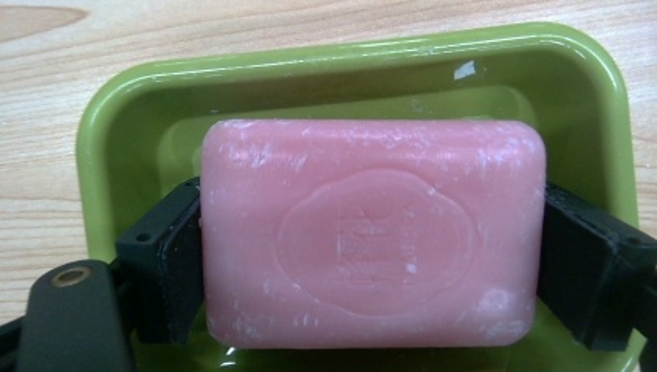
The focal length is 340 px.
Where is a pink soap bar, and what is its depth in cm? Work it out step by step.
Pixel: (372, 217)
Endpoints: (203, 234), (540, 234)
Span in pixels = 540 - 203 = 337 px
Real span ≈ 7.1 cm
Depth = focal length × real span / span in pixels = 340 × 7.1 / 337 = 7.2 cm
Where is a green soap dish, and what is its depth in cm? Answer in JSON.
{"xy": [527, 73], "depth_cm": 8.7}
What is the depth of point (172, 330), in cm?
6.8
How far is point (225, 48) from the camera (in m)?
0.114
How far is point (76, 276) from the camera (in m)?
0.062
